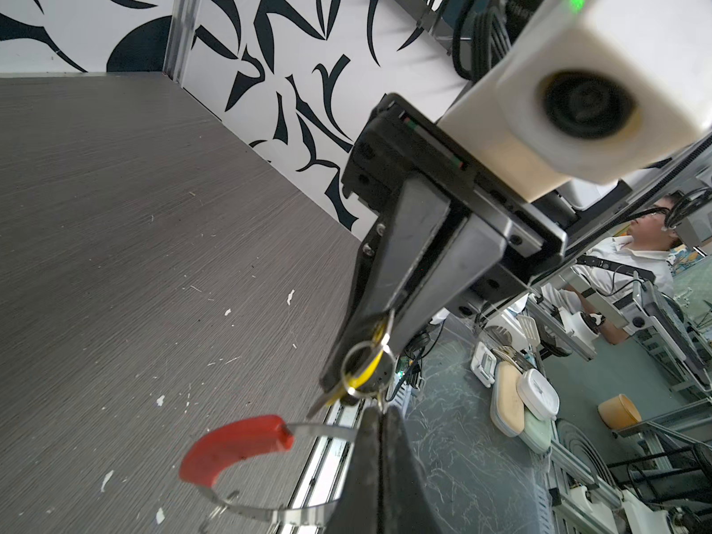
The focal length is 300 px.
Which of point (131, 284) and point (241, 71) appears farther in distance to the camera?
point (241, 71)

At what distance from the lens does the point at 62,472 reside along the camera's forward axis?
1.009 ft

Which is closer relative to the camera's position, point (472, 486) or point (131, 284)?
point (131, 284)

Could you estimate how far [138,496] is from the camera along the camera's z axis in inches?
12.70

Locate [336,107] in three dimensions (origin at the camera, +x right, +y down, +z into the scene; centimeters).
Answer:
(-4.3, -36.0, 70.8)

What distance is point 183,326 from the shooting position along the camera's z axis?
17.14 inches

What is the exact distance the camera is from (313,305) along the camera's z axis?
57.8 cm

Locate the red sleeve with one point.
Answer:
[236, 446]

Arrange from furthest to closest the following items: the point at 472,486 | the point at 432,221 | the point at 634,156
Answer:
1. the point at 472,486
2. the point at 432,221
3. the point at 634,156

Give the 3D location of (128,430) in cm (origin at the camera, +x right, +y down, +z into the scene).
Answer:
(-24.0, 16.3, 34.6)

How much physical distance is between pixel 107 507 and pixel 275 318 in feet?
0.869

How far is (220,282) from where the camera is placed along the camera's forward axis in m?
0.504

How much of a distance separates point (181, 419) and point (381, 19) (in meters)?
0.726

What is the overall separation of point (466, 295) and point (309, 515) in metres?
0.364

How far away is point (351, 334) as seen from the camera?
10.0 centimetres

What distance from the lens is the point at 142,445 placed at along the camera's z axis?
0.345 m

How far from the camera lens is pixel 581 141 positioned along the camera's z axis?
65 mm

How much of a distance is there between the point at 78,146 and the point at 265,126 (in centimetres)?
38.7

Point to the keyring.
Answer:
[320, 428]
